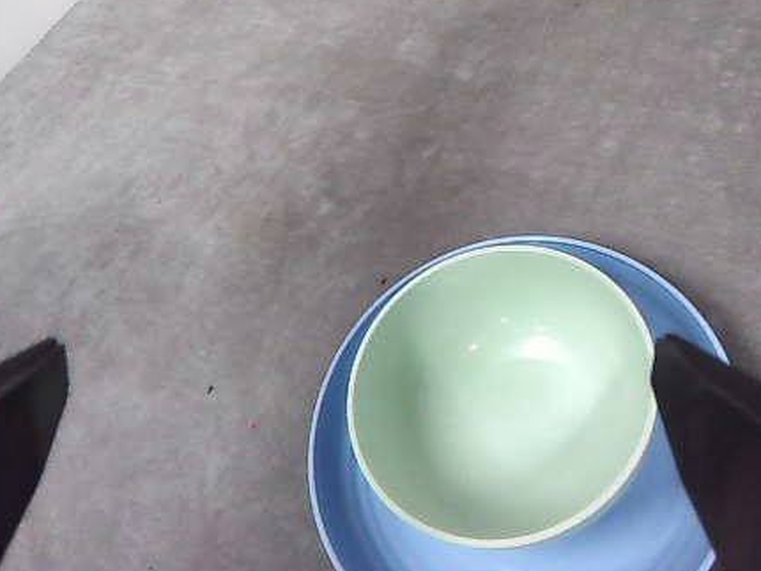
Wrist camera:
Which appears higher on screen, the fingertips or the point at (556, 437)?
the fingertips

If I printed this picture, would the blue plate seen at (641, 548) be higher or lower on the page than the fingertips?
lower

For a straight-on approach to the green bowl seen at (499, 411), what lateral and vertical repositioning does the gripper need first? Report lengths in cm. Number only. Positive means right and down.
[6.8, 17.8]

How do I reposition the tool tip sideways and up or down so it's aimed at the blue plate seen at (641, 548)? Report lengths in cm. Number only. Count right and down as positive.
[11.7, 19.6]

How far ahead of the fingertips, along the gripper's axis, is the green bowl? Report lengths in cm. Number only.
21.6

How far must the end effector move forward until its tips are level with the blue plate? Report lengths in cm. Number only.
15.0

